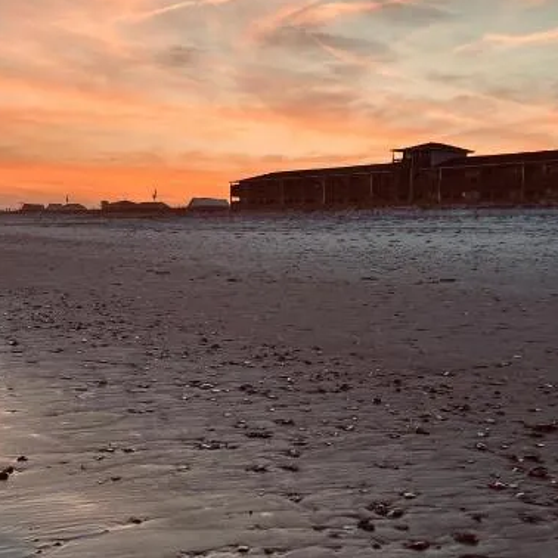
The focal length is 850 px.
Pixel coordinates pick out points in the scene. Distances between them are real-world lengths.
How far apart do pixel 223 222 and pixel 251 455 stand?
61.3 meters

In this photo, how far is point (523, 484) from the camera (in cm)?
617

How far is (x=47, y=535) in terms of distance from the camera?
17.0ft

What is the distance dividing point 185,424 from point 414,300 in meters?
9.34

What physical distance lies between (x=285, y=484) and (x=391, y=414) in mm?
2362

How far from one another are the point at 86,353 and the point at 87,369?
1165 mm

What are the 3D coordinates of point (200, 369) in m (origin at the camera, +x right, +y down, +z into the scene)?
(-0.98, 1.13, 10.47)

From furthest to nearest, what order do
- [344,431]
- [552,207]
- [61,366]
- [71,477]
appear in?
[552,207] → [61,366] → [344,431] → [71,477]

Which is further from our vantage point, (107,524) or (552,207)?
(552,207)

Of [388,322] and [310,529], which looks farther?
[388,322]

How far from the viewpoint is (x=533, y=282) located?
62.3 ft

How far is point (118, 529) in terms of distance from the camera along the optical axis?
5295 mm

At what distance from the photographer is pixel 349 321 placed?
14.2 metres

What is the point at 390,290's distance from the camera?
18.2m

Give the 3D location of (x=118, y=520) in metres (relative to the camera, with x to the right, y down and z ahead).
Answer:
(-1.05, 1.58, 5.45)

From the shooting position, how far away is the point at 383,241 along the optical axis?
34760 mm

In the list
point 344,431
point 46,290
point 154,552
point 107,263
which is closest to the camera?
point 154,552

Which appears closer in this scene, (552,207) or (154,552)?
(154,552)

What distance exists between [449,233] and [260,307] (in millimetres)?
22191

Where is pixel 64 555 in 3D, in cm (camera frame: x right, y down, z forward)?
(-126, 162, 487)

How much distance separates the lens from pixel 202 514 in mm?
5576

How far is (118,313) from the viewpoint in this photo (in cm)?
1584

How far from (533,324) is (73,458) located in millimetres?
8744
